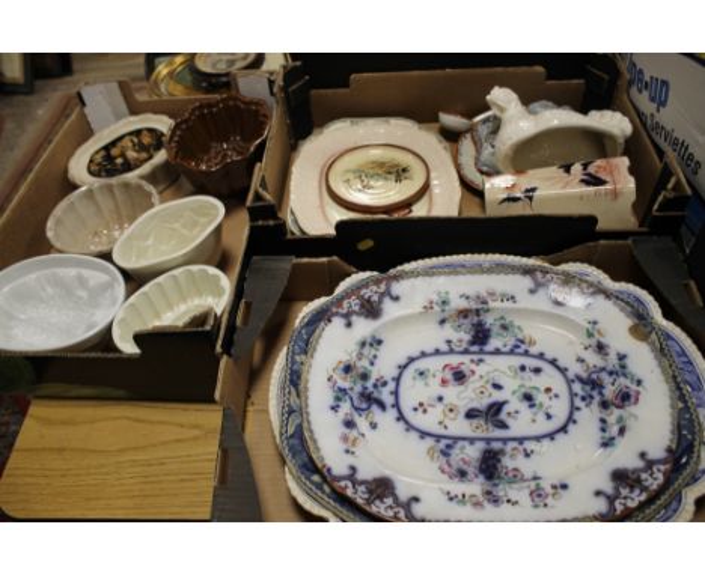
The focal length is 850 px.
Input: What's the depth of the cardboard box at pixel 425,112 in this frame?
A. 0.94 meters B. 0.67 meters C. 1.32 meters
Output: C.
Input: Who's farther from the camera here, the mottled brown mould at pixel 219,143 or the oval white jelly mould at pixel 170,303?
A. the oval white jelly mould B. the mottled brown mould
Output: B.
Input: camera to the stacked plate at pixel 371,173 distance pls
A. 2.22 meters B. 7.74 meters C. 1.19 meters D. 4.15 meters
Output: C.
